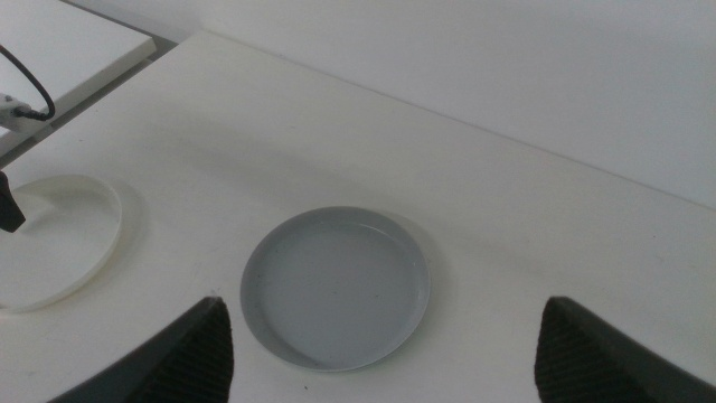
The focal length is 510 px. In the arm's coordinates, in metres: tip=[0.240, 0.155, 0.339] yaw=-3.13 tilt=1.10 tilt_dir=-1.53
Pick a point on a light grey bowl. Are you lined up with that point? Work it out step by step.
Light grey bowl: pixel (335, 284)
Spot straight below the gripper: below the picture
Gap right in the picture ≈ -0.053 m
Gap up in the picture ≈ 0.231 m
Picture right, in the arm's axes = (cos(yaw), sin(yaw)) = (cos(-3.13), sin(-3.13)) = (-1.000, -0.012)
Picture up, in the arm's axes = (-sin(yaw), cos(yaw)) = (0.012, -1.000)
Move = gap right × picture right + gap up × picture up = -0.053 × (-1.000, -0.012) + 0.231 × (0.012, -1.000) = (0.056, -0.230) m
Target = tip + move = (0.240, 0.155) + (0.056, -0.230) = (0.296, -0.075) m
Length of the move = √(0.056² + (-0.230)²) = 0.237 m
Lined up (within 0.02 m)? 0.237 ≥ 0.02, so no
